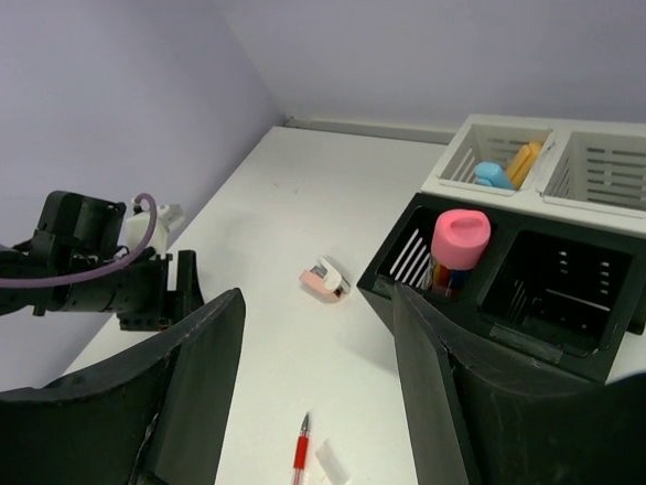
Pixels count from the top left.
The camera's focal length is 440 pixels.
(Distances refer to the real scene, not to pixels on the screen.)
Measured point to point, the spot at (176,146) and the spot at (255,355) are forty-one centimetres apart.
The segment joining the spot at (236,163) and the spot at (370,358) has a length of fifty-two centimetres.
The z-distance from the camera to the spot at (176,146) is seventy-five centimetres.
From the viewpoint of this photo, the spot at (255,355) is fifty-three centimetres away.
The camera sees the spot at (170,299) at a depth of fifty-two centimetres.
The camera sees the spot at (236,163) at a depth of eighty-four centimetres.
